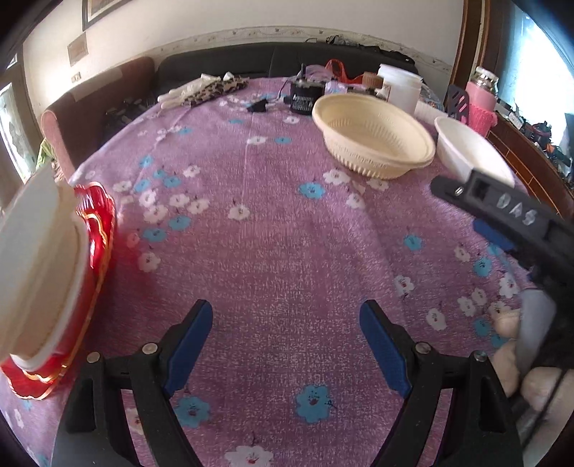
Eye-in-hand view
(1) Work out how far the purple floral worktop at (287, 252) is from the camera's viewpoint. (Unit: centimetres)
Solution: 16.0 cm, roughly.
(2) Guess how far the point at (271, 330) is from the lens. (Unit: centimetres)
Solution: It's roughly 12.6 cm from the lens.
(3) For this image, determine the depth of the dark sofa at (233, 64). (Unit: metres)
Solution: Looks like 1.010 m.
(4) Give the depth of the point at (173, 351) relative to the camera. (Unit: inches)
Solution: The camera is 2.7 in from the point at (173, 351).
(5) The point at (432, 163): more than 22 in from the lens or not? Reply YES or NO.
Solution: NO.
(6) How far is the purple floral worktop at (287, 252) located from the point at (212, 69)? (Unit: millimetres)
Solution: Estimated: 1467 mm.
